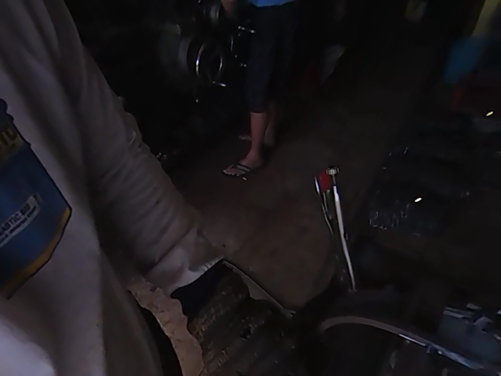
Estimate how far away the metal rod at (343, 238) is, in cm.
41.4
